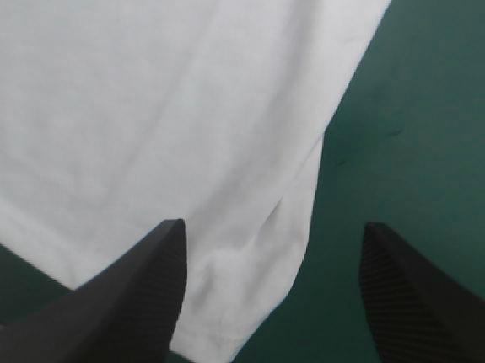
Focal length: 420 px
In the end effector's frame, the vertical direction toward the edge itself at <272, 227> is down.
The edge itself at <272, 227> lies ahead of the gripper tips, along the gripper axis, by 3.8 in.
